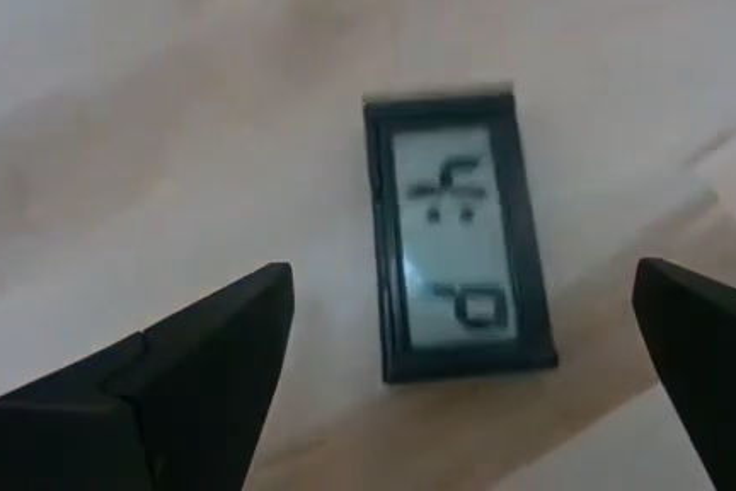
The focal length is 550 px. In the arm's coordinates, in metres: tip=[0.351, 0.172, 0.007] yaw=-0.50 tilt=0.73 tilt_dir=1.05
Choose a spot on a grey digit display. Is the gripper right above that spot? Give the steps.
Grey digit display: at (457, 271)
Going straight down, the gripper lands at: (472, 285)
Offset right in the picture ≈ -0.002 m
Offset up in the picture ≈ 0.002 m
Picture right, in the arm's axes = (cos(yaw), sin(yaw)) = (cos(-0.50), sin(-0.50)) = (0.878, -0.479)
Picture up, in the arm's axes = (-sin(yaw), cos(yaw)) = (0.479, 0.878)
Move = offset right × picture right + offset up × picture up = -0.002 × (0.878, -0.479) + 0.002 × (0.479, 0.878) = (-0.001, 0.003) m
New position = tip + move = (0.351, 0.172) + (-0.001, 0.003) = (0.350, 0.175) m
Length of the move = √((-0.001)² + 0.003²) = 0.003 m
Lined up (within 0.02 m)? 0.003 < 0.02, so yes
